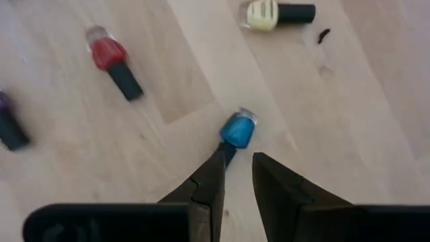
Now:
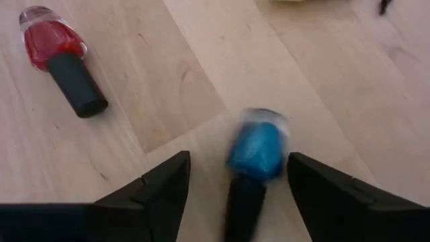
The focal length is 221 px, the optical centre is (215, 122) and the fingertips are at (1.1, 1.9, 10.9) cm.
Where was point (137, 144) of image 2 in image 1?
[161, 119]
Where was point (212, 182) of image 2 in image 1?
[205, 141]
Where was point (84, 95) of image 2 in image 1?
[131, 89]
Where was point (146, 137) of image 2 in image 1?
[166, 114]
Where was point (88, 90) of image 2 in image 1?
[133, 86]
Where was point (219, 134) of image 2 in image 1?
[211, 115]
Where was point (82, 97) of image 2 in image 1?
[130, 90]
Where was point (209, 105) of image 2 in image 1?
[205, 96]
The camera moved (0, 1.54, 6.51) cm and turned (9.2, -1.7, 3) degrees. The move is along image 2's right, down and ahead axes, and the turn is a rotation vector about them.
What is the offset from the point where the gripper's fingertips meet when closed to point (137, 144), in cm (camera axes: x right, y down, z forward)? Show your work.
Match in image 1: (161, 119)
Lens distortion: small
Corrected for the turn = (161, 119) rotated by (-9.2, 1.7, -3) degrees = (168, 157)
Disparity in x = 168 − 137 = 31 px
Pixels from centre = 168 − 215 = -47 px
Depth = (focal length × move right − pixels from centre × move ahead) / disparity = (221 × 0 − (-47) × 6.51) / 31 = (0 − (-305.97)) / 31 = 305.97 / 31 = 9.9 cm
Right of the camera = (x − centre x) × depth / focal length = (137 − 215) × 9.9 / 221 = -3.5 cm
Down from the camera = (y − centre y) × depth / focal length = (144 − 122) × 9.9 / 221 = 1.0 cm
Offset = (right, down, depth) − fingertips = (-3.5, 1.0, 9.9) − (1.1, 1.9, 10.9) = (-4.6, -0.9, -1.0) cm
Would closing now pinch that exact spot? maybe
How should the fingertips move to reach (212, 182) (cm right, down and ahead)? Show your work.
Match in image 1: (205, 141)
Lens distortion: small
Corrected for the turn = (205, 141) rotated by (-9.2, 1.7, -3) degrees = (213, 178)
Disparity in y = 178 − 182 = -4 px, too small to triangulate
Depth ≈ 9.4 cm
Right of the camera = (x − centre x) × depth / focal length = (212 − 215) × 9.4 / 221 = -0.1 cm
Down from the camera = (y − centre y) × depth / focal length = (182 − 122) × 9.4 / 221 = 2.6 cm
Offset = (right, down, depth) − fingertips = (-0.1, 2.6, 9.4) − (1.1, 1.9, 10.9) = (-1.2, 0.7, -1.5) cm
Would closing now pinch that exact spot? yes
